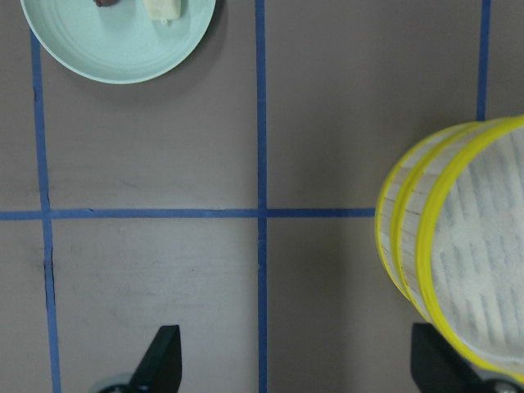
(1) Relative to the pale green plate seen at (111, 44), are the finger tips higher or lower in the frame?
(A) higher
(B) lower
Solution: B
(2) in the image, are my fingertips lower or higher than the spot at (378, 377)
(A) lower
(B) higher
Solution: B
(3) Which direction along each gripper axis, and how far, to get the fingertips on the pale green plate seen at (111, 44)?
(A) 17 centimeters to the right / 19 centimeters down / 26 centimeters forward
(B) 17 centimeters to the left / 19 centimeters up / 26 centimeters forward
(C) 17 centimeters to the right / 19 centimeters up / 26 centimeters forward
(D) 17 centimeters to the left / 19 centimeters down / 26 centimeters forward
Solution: B
